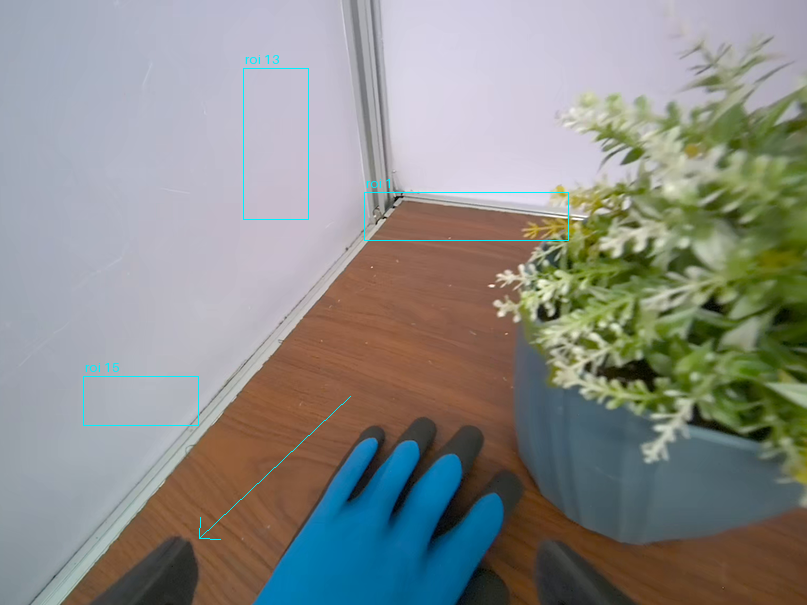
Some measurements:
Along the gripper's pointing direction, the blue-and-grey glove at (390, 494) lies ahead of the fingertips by 83 millimeters.
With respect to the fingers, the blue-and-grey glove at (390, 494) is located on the right.
